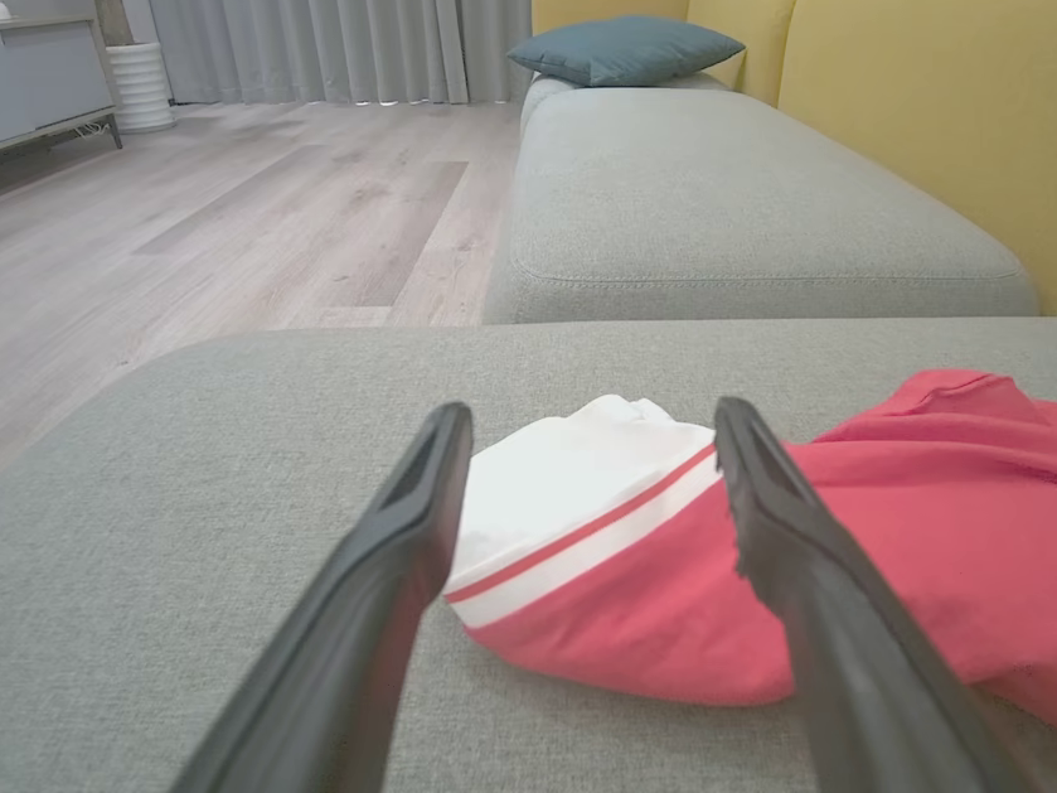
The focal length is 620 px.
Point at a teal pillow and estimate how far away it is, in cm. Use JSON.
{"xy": [636, 51], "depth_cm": 153.4}
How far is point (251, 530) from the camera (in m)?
0.25
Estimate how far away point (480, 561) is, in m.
0.19
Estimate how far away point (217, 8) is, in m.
3.17
